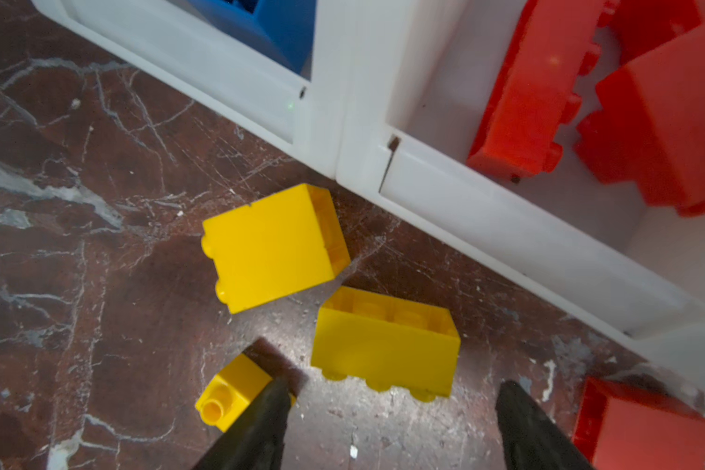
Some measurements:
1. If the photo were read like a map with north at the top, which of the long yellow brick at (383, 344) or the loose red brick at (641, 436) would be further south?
The loose red brick
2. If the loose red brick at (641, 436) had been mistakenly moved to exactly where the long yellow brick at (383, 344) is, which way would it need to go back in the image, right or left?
Right
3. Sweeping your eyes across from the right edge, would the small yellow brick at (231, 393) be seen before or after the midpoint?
After
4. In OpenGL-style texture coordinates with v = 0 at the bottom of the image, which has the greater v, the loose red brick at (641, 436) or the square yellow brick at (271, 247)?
The square yellow brick
